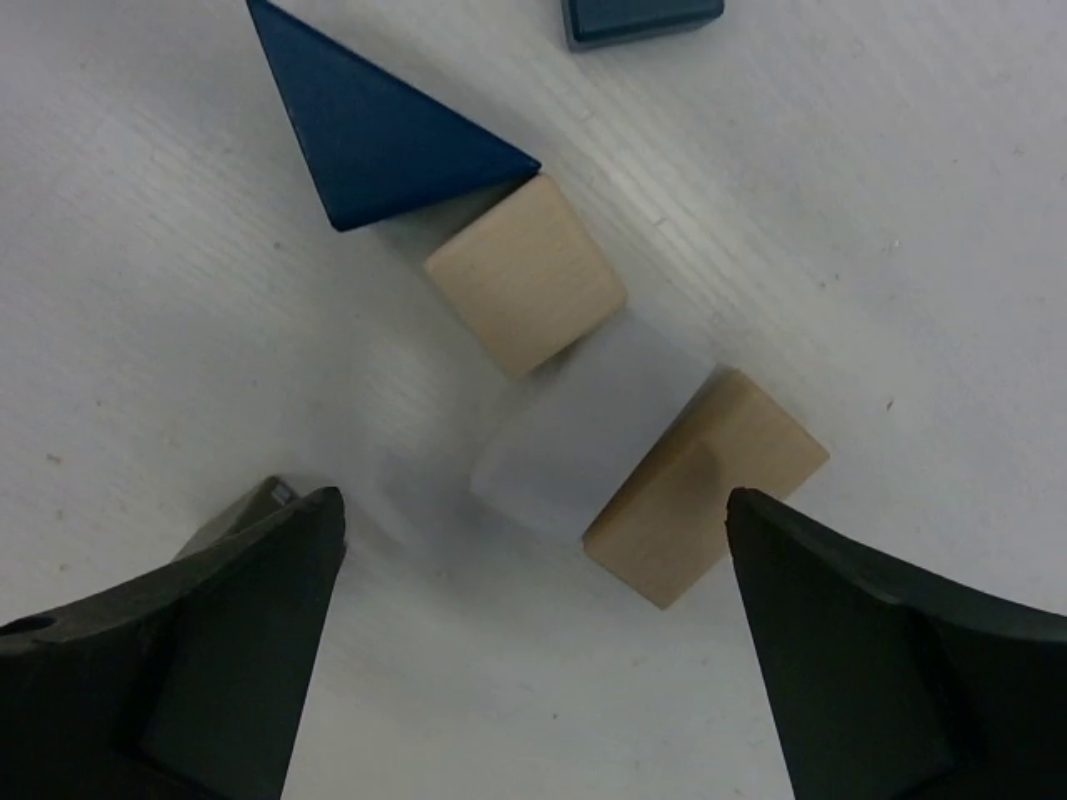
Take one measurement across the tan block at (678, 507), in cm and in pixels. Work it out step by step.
Real span ≈ 5.3 cm
Opposite edges: (612, 573), (779, 407)
Apparent span = sqrt((779 - 612)^2 + (573 - 407)^2) = 235 px
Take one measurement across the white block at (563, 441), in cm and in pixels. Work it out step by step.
Real span ≈ 5.6 cm
Opposite edges: (504, 516), (654, 329)
Apparent span = sqrt((654 - 504)^2 + (516 - 329)^2) = 240 px
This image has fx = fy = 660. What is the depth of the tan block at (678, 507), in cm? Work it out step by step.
Distance = focal length * real span / apparent span = 660 * 5.3 / 235 = 14.9 cm
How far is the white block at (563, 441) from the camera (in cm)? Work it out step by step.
Distance = focal length * real span / apparent span = 660 * 5.6 / 240 = 15.4 cm
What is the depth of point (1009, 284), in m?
0.15
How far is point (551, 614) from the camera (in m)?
0.18
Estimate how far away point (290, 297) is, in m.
0.14
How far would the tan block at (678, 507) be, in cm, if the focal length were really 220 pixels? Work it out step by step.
Distance = focal length * real span / apparent span = 220 * 5.3 / 235 = 5.0 cm
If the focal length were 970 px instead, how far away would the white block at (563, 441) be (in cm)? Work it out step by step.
Distance = focal length * real span / apparent span = 970 * 5.6 / 240 = 22.6 cm
